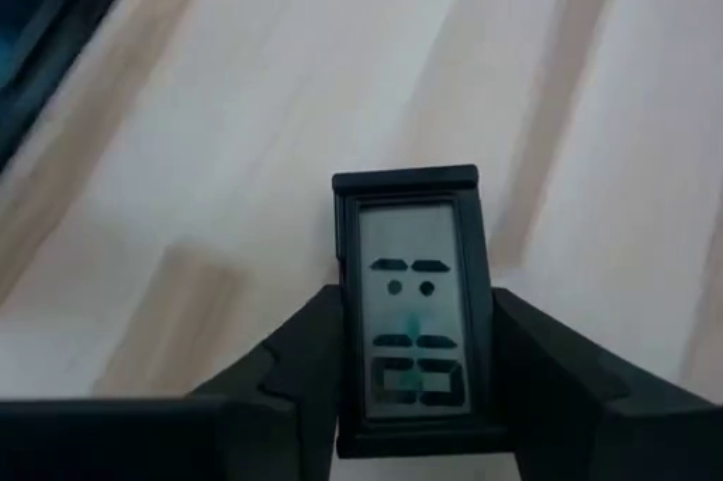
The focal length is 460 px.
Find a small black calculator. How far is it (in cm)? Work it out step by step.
Location: (412, 305)
Endpoints: (344, 315), (493, 308)
Size in the image = sqrt((493 - 344)^2 + (315 - 308)^2) = 149 px
Actual size: about 3.0 cm
Depth = focal length * actual size / size in the image = 460 * 3.0 / 149 = 9.3 cm
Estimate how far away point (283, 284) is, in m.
0.12
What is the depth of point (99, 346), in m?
0.11
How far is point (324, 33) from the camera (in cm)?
13.4
